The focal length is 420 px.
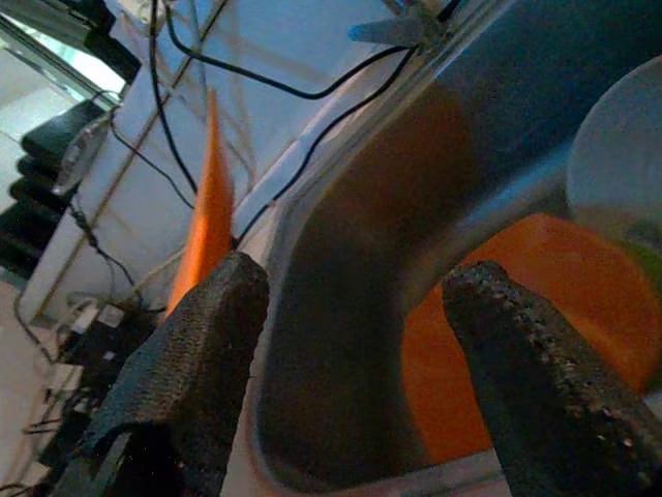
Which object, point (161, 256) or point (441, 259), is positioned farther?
point (161, 256)

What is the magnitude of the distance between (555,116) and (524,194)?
0.082 metres

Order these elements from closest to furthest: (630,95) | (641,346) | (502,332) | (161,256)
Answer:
(502,332), (641,346), (630,95), (161,256)

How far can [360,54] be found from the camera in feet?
1.566

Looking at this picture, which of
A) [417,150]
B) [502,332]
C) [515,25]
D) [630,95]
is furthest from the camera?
[417,150]

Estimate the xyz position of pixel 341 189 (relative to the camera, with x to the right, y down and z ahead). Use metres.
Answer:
(0.014, -0.059, 0.475)

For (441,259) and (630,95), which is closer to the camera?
(630,95)

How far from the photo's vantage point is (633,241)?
11.48 inches

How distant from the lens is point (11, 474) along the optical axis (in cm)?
72.2

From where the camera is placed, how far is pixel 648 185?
1.039ft

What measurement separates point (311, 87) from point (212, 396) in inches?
19.42

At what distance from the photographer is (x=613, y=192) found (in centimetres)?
33.0

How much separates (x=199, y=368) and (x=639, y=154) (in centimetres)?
36.8

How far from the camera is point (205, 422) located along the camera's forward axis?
65 millimetres

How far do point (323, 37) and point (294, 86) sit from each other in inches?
2.72

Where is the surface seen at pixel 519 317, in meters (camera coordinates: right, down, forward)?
(0.034, 0.014, 0.074)

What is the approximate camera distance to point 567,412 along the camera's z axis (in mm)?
61

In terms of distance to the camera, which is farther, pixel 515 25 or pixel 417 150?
pixel 417 150

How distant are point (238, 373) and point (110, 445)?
26mm

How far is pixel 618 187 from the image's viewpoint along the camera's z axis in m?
0.329

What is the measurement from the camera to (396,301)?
488 mm

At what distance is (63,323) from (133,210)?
1.193ft

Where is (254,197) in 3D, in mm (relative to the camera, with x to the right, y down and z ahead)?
(-112, -66, 620)
